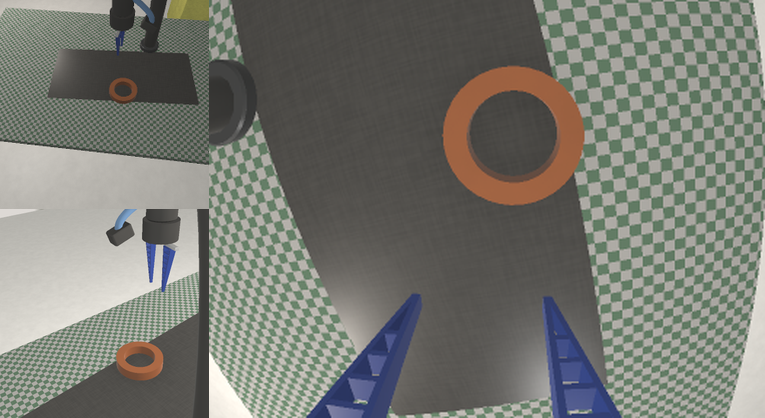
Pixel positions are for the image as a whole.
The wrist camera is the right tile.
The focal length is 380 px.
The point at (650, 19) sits 11.0 inches from the camera.
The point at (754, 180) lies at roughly 12.5 inches from the camera.
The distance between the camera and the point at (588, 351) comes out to 15.4 inches.
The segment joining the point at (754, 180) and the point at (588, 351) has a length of 10.3 inches.
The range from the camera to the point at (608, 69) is 11.7 inches.
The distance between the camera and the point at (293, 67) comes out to 12.2 inches.
